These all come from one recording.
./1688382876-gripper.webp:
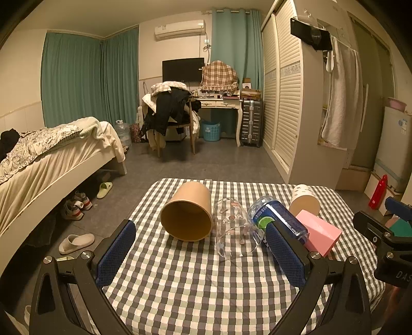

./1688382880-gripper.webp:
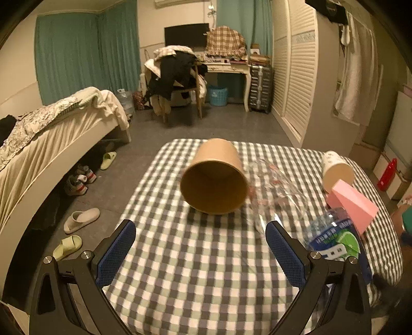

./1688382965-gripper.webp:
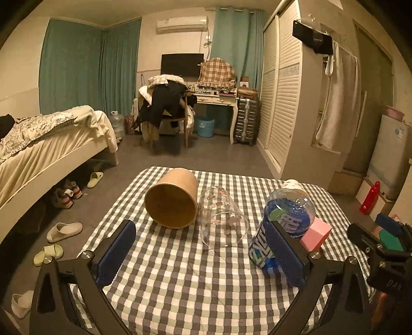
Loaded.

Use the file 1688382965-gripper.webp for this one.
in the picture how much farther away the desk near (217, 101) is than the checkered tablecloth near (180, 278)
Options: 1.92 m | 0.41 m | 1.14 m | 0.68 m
1.92 m
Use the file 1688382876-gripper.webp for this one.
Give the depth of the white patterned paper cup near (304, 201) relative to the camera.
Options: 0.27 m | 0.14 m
0.27 m
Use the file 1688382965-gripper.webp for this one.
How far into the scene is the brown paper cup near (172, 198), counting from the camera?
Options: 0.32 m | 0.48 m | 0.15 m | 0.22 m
0.32 m
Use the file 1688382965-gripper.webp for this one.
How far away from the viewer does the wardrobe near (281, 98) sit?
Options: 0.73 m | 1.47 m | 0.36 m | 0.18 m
1.47 m
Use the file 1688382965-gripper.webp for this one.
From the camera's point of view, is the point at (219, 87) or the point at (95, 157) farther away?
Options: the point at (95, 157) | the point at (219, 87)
the point at (219, 87)
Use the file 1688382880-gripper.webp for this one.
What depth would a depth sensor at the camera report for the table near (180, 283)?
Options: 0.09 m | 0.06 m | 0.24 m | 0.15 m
0.15 m
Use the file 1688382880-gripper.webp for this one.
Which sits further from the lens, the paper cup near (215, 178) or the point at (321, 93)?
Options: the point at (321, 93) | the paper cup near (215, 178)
the point at (321, 93)
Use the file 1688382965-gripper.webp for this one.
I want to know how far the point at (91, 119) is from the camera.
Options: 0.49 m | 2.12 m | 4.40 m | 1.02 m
1.02 m
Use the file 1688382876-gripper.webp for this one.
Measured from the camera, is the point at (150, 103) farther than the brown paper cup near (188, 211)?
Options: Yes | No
Yes
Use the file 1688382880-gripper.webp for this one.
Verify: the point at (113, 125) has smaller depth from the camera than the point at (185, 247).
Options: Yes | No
No
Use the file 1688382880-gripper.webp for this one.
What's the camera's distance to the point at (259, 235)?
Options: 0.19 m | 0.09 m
0.19 m
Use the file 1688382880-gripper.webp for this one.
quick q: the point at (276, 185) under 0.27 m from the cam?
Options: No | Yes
Yes
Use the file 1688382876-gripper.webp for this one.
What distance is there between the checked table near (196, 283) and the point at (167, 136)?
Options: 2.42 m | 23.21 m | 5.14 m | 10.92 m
2.42 m
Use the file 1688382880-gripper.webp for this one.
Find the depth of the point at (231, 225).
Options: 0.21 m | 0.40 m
0.21 m
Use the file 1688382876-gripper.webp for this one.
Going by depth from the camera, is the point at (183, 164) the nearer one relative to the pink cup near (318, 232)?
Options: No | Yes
No
